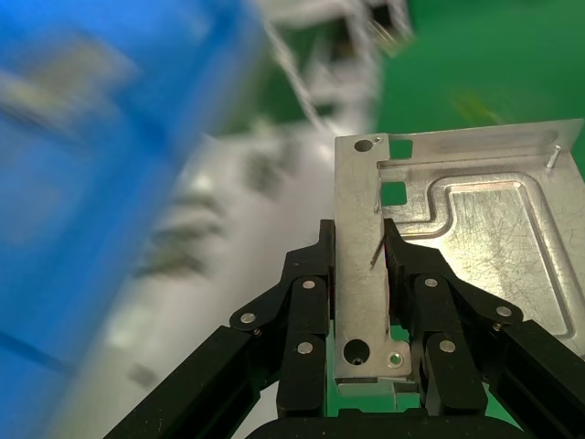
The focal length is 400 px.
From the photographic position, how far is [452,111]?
557mm

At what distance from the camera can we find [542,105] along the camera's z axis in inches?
19.56

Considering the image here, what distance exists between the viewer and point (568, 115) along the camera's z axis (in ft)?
1.543

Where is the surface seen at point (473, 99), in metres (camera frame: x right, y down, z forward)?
(0.262, -0.175, 0.554)

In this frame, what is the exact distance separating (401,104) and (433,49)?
5.85 inches

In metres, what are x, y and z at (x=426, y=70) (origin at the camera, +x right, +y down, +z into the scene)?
(0.221, -0.246, 0.639)

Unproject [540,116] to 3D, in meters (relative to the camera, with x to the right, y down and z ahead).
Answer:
(0.322, -0.134, 0.487)

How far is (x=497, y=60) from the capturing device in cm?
58.5

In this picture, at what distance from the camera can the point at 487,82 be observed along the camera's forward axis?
0.564 m

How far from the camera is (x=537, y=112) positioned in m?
0.493

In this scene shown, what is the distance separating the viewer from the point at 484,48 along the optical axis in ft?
2.032

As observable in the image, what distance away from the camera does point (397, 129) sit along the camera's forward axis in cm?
57.8

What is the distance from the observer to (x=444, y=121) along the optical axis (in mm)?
551
